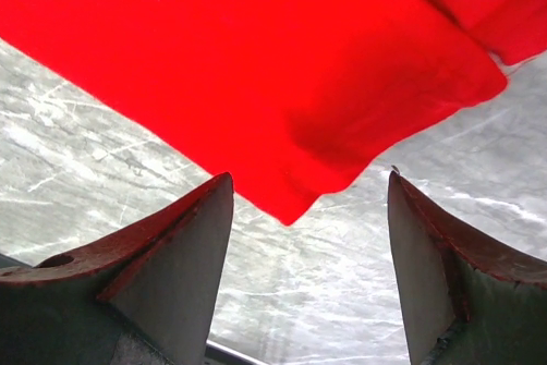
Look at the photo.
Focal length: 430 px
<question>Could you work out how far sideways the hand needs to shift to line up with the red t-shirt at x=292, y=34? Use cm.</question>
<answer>left by 0.6 cm</answer>
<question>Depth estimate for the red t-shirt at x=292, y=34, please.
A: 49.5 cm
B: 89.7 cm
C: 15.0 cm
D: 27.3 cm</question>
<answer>C: 15.0 cm</answer>
